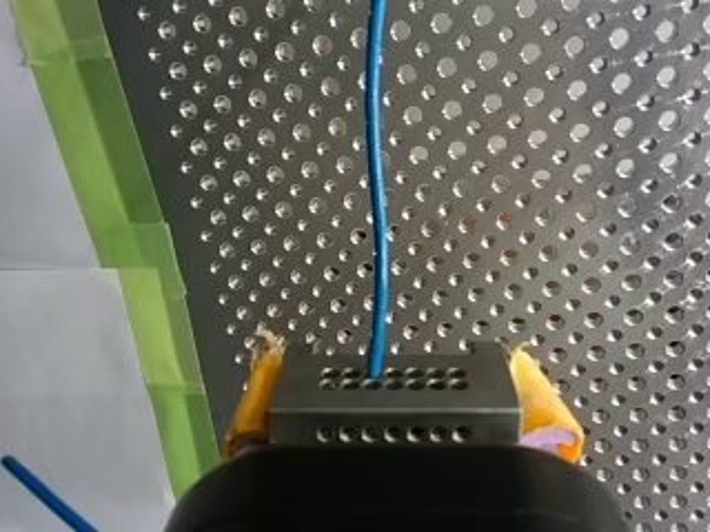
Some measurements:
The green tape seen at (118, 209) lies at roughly 398 mm from the camera.
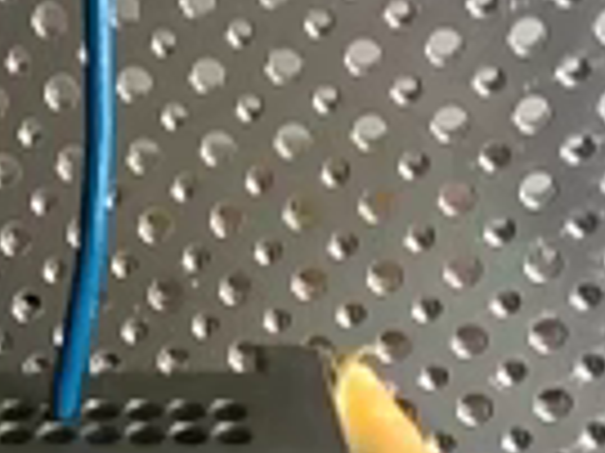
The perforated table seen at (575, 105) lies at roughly 355 mm from the camera.
